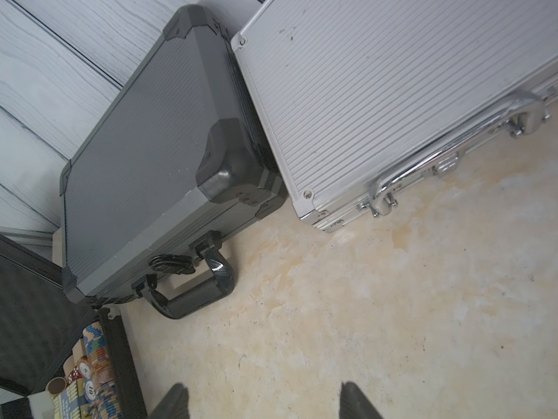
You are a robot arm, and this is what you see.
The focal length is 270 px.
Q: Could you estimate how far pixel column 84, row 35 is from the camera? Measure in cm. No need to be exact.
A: 33
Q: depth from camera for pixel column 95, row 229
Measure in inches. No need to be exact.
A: 13
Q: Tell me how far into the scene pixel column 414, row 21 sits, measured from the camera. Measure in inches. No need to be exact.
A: 8
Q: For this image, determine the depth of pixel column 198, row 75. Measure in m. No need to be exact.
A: 0.25
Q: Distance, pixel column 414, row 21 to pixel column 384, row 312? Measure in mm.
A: 199
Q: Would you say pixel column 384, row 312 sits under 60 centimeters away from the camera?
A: Yes
